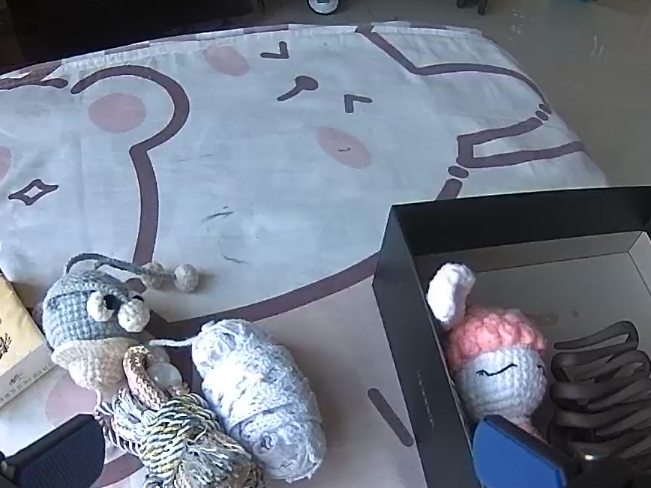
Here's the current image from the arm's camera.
Query: When the white yarn roll at column 254, row 387 is pulled away from the grey crochet toy at column 92, row 319, which side of the white yarn roll at column 254, row 387 goes last, left or right?
Result: left
Query: To swap the grey crochet toy at column 92, row 319 and the white yarn roll at column 254, row 387, which way should someone at the camera slide the grey crochet toy at column 92, row 319, left or right?
Result: right
